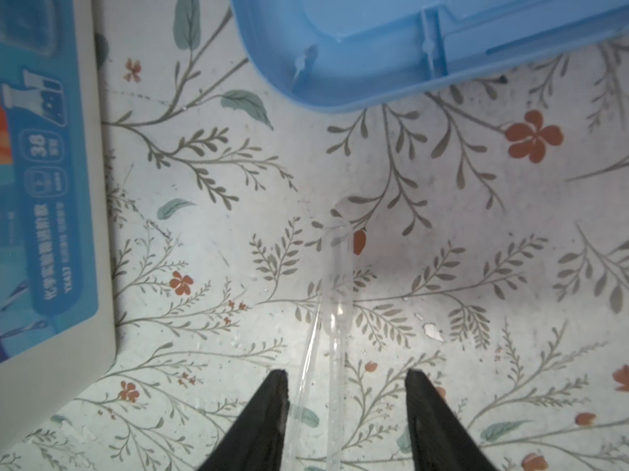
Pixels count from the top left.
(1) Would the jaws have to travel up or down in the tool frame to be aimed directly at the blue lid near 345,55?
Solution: up
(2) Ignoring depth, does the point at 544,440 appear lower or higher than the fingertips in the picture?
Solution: lower
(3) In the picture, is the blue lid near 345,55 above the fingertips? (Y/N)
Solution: Y
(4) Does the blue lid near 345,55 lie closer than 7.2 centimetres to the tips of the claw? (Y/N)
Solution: N
